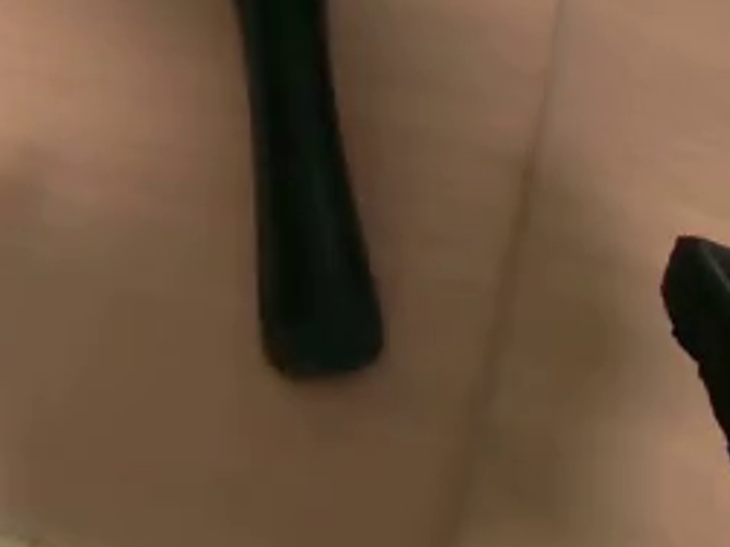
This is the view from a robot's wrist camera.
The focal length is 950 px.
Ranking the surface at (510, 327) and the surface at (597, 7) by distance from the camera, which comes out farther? the surface at (597, 7)
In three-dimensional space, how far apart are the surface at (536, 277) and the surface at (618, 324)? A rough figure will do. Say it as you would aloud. two centimetres
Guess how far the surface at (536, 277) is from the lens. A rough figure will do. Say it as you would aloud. twenty-one centimetres
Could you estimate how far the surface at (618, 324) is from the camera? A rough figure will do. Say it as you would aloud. twenty-one centimetres
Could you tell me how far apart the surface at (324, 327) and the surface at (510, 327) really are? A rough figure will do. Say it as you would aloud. four centimetres
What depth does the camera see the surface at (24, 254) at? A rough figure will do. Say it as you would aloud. nineteen centimetres
